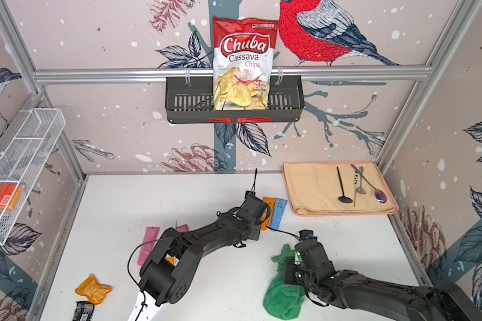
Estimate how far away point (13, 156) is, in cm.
87.4
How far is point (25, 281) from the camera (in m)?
0.930
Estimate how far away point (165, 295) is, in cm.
60.5
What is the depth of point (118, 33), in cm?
87.8
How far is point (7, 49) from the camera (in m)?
0.857
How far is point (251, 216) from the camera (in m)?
0.841
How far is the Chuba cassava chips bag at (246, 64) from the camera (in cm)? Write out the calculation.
True size ≈ 24.9 cm
Opposite edges: (246, 18), (246, 110)
Size in pixels = 110 - 18 = 92 px
Focal length ≈ 310 px
Distance from the camera = focal length * true size / size in pixels = 310 * 24.9 / 92 = 83.9 cm
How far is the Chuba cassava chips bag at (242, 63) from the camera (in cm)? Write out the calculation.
True size ≈ 16.9 cm
Opposite edges: (212, 63), (273, 63)
Size in pixels = 273 - 212 = 61 px
Distance from the camera = focal length * true size / size in pixels = 310 * 16.9 / 61 = 85.9 cm
